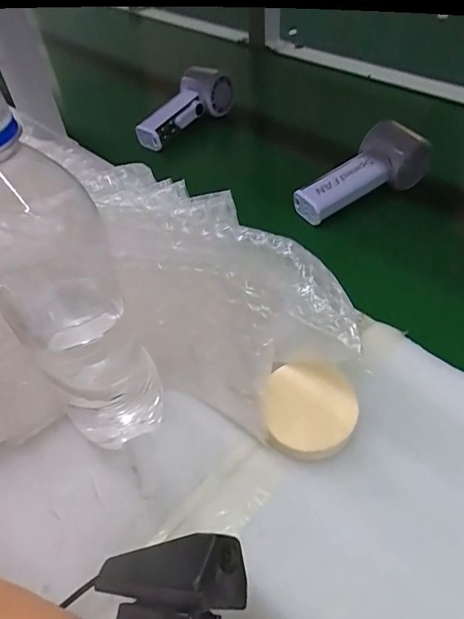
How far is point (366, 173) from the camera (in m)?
0.448
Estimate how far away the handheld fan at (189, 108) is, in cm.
60.4
